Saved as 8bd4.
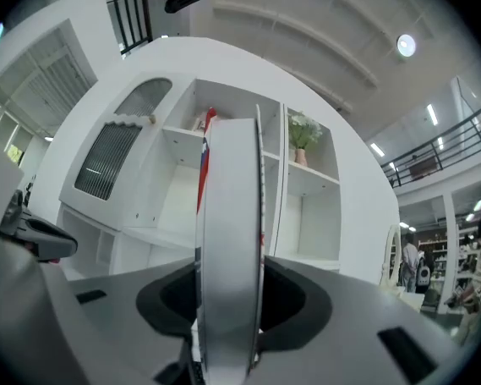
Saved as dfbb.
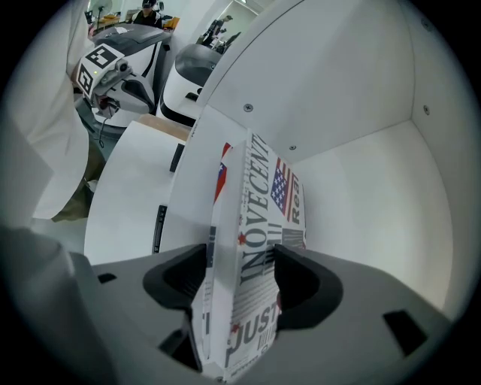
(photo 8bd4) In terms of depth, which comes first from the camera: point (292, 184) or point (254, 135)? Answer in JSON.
{"estimate": "point (254, 135)"}
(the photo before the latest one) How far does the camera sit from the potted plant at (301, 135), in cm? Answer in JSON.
{"estimate_cm": 49.2}
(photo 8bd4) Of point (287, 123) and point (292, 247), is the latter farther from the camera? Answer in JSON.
{"estimate": true}
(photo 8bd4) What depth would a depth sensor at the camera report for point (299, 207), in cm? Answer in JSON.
{"estimate_cm": 64.1}
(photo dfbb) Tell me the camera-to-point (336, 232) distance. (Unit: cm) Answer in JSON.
{"estimate_cm": 15.9}
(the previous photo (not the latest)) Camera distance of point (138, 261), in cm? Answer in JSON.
{"estimate_cm": 32.5}
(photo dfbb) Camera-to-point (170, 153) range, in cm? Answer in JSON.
{"estimate_cm": 56.5}
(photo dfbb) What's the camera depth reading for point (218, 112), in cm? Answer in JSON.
{"estimate_cm": 15.8}
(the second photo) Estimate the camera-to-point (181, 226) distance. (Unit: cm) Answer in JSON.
{"estimate_cm": 10.0}
